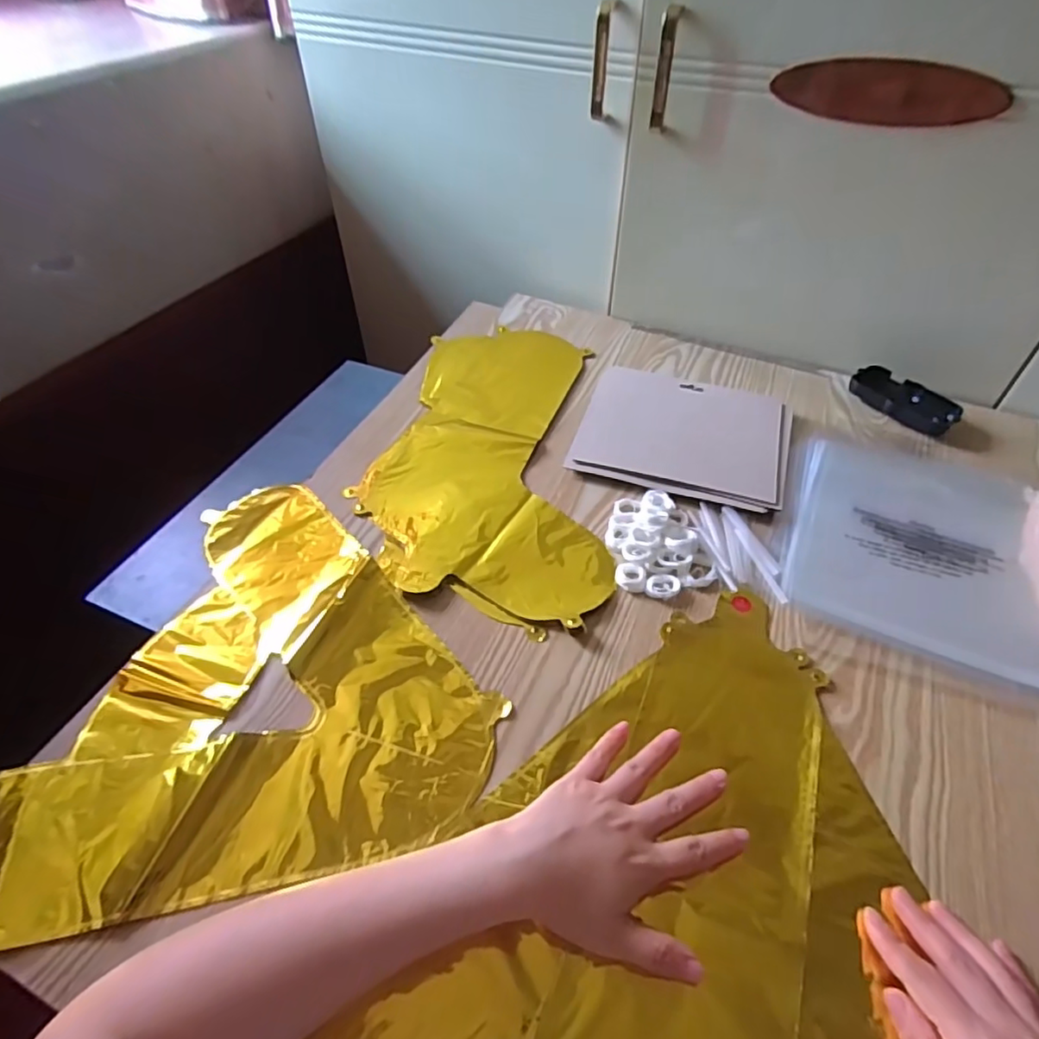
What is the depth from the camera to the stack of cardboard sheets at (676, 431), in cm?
63.4
